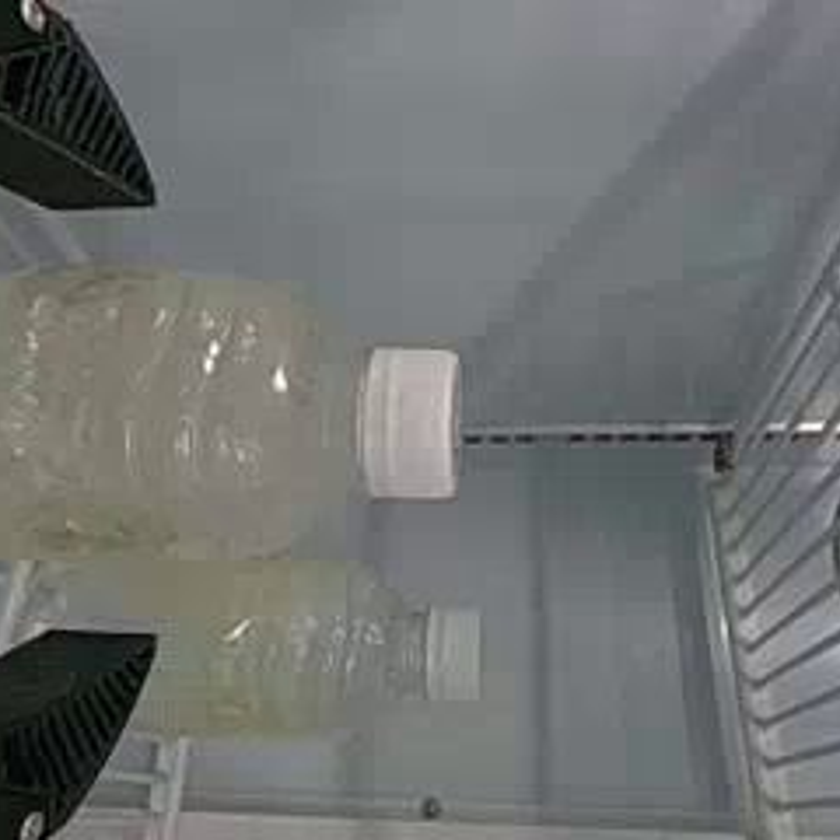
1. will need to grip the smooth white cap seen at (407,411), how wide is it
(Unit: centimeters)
Around 1.8 centimeters across.
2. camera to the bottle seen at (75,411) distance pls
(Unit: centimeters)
Somewhere near 13.3 centimeters.
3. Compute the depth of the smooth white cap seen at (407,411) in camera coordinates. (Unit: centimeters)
14.3 centimeters or so.
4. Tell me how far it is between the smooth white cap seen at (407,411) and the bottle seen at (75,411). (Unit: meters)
Straight line: 0.059 meters.
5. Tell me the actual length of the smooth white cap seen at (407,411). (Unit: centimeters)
Around 2.9 centimeters, longest side.
